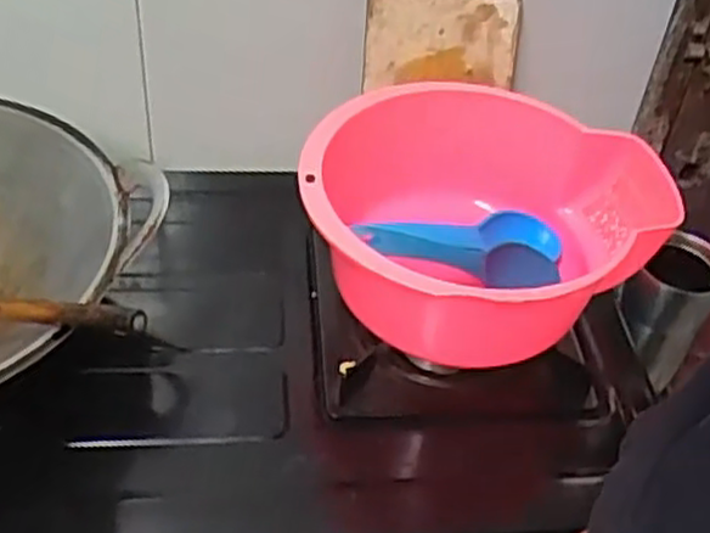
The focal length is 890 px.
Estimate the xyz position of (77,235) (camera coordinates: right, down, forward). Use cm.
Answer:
(-19.5, -2.2, 62.6)

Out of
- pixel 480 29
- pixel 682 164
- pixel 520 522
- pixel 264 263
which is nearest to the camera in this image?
pixel 520 522

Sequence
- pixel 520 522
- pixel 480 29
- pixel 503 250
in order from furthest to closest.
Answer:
pixel 480 29 > pixel 503 250 > pixel 520 522

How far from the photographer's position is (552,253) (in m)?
0.71

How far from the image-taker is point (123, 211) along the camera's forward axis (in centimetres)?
63.9

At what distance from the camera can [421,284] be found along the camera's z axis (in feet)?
1.83

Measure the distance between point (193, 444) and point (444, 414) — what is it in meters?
0.18

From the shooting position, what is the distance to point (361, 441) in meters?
0.64

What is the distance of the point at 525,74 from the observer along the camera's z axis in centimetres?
114.2

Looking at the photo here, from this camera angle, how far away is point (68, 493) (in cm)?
58.5

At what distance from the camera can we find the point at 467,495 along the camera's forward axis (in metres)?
0.62

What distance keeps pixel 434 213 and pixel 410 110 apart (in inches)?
4.20

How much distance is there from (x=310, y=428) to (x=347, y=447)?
1.19 inches

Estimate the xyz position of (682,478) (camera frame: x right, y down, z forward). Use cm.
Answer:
(13.7, 8.8, 36.9)

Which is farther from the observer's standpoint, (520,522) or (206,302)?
(206,302)

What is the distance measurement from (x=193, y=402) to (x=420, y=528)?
0.18 meters

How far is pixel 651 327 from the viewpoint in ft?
2.63

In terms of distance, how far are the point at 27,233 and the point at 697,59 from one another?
685 mm

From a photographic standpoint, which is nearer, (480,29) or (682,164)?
(480,29)

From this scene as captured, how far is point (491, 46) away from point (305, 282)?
0.30 metres

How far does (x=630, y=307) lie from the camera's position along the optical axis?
2.585 feet

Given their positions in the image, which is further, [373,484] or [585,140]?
[585,140]

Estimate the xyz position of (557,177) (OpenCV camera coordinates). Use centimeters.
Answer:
(16.7, -7.4, 73.3)
